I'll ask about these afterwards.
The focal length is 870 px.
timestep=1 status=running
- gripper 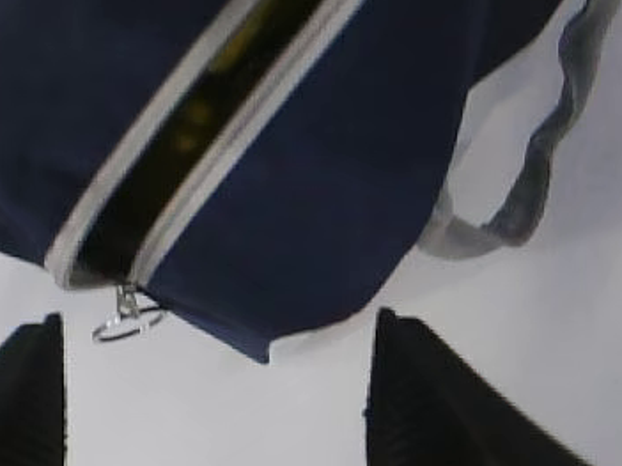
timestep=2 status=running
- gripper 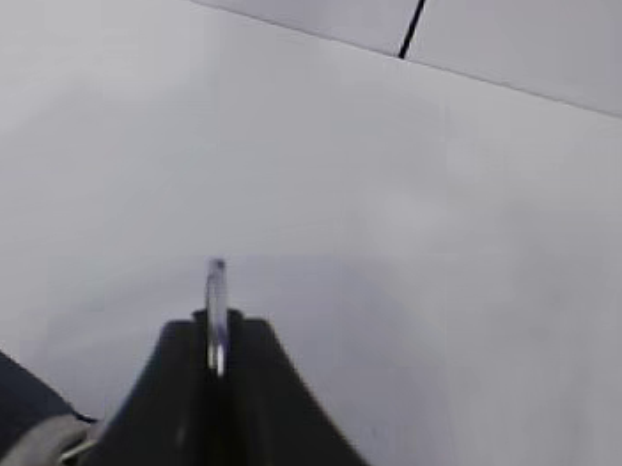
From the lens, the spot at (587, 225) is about forty-three centimetres away.
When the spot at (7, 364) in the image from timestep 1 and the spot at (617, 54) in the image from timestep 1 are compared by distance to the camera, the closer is the spot at (7, 364) in the image from timestep 1.
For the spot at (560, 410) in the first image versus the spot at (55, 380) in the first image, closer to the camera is the spot at (55, 380) in the first image.
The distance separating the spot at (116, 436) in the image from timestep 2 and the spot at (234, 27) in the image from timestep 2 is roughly forty centimetres.
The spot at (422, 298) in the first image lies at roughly forty-three centimetres from the camera.
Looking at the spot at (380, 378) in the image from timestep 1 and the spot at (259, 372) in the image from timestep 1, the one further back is the spot at (259, 372) in the image from timestep 1.
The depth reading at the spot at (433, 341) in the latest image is thirty-nine centimetres.
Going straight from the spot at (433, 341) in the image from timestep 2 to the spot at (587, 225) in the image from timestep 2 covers ten centimetres.
